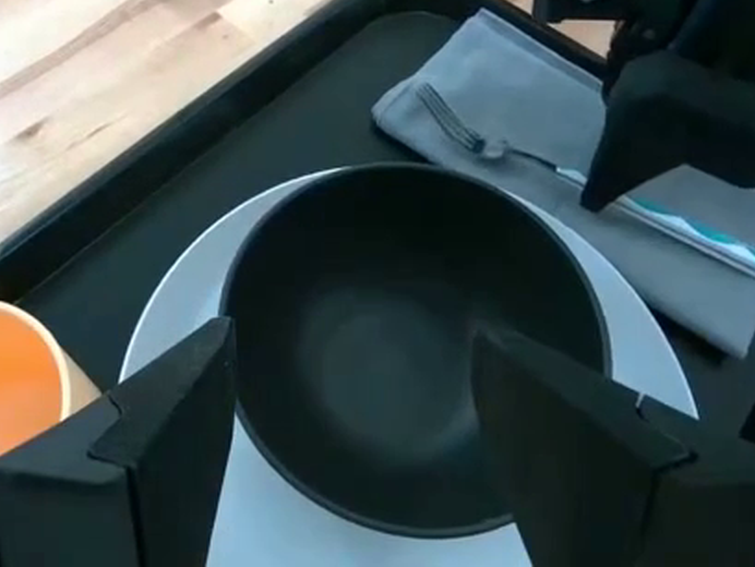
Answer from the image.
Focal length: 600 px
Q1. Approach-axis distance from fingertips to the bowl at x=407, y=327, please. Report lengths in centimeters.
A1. around 17.7 centimeters

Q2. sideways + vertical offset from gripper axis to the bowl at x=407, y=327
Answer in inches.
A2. 1.7 inches to the right, 3.6 inches down

